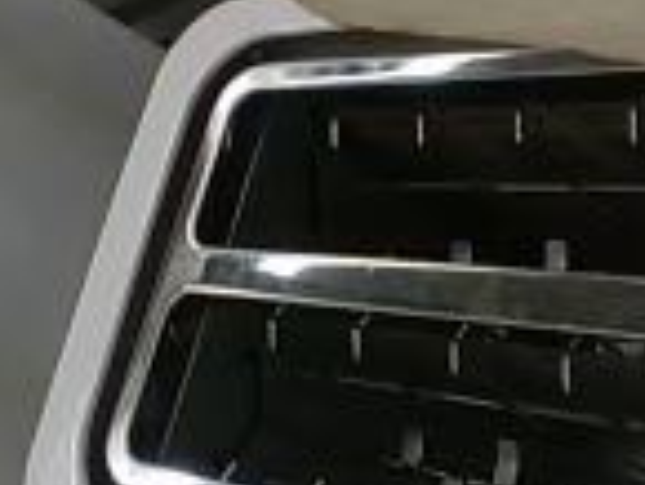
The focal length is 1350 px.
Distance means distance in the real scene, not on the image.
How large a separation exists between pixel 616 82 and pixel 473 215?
6.3cm

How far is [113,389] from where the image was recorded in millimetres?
296

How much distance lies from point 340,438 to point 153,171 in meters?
0.076

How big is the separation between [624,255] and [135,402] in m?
0.109

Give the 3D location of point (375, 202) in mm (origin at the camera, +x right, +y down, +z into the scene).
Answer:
(13, -10, 320)

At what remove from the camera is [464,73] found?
271mm

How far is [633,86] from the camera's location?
0.248m

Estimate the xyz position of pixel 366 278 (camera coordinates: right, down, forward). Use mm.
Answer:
(9, 7, 266)

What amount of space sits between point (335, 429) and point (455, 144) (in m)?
0.073

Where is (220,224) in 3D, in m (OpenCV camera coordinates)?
(-0.023, -0.004, 0.303)

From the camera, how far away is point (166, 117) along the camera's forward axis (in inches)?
12.58

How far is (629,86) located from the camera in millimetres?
248

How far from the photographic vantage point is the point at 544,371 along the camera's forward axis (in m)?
0.245

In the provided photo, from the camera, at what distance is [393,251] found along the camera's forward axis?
31.8cm

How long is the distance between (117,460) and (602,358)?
0.109 metres

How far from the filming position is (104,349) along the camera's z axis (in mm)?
301

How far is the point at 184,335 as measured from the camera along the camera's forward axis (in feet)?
0.974

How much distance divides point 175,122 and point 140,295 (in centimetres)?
4.3
